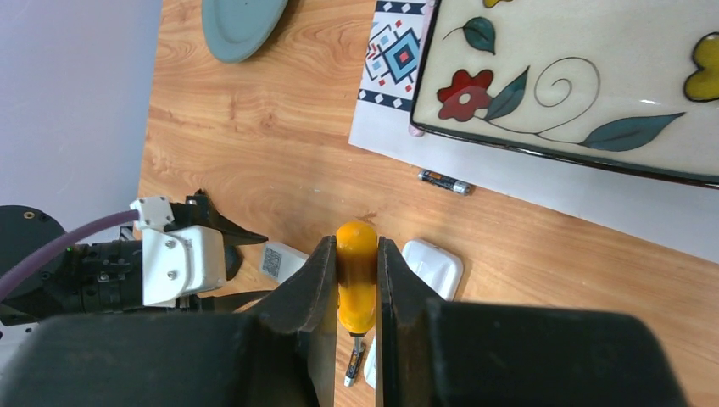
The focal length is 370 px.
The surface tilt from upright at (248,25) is 83 degrees.
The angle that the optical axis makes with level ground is 49 degrees.
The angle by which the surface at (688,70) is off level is 2 degrees.
